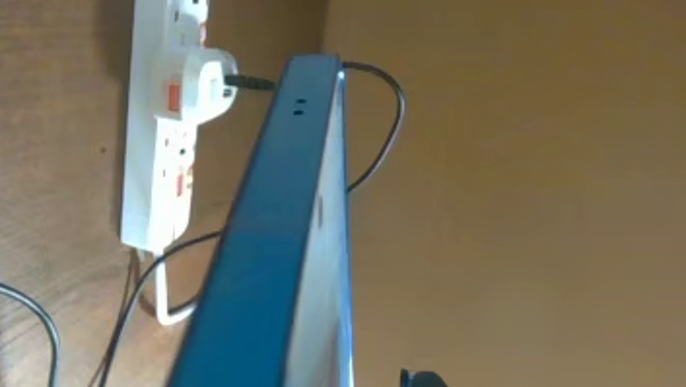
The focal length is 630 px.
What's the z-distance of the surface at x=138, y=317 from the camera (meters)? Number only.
0.514

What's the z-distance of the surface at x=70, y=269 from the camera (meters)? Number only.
0.413

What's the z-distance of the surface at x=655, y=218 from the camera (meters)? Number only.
0.723

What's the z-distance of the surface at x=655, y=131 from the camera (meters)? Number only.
0.703

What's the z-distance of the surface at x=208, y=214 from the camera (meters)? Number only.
0.594

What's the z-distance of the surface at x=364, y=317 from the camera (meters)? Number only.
0.870

